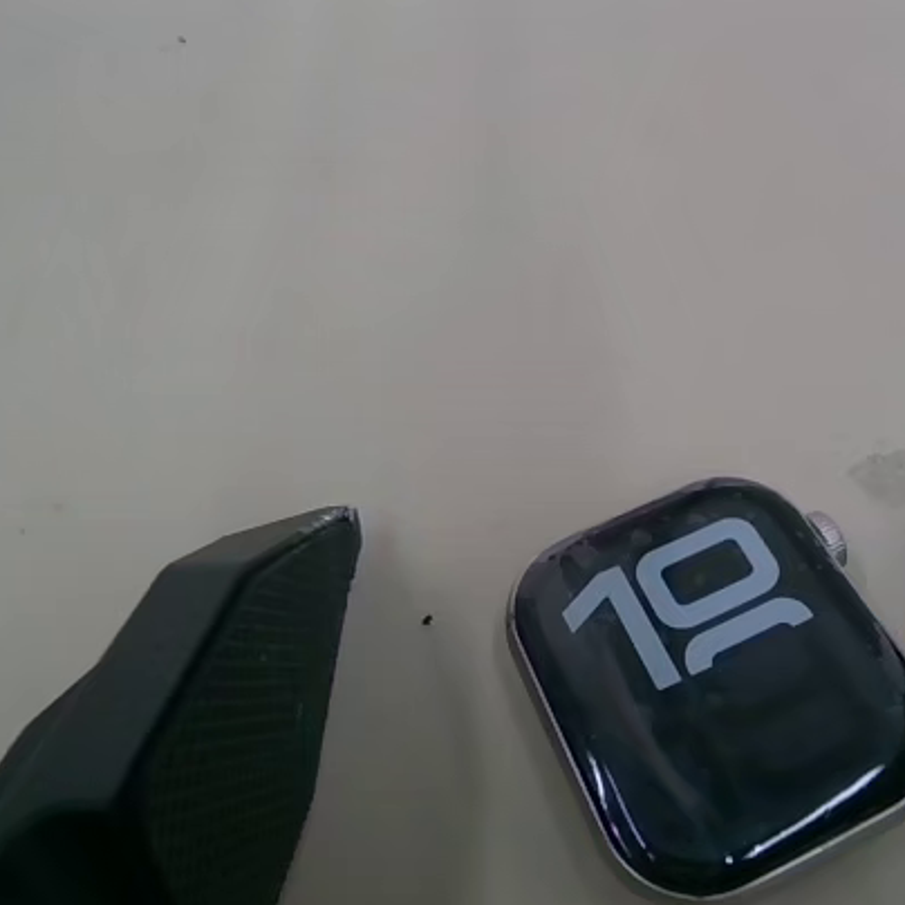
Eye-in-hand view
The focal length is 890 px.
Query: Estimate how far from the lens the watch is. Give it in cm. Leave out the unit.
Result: 8.7
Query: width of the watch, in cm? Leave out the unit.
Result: 3.4
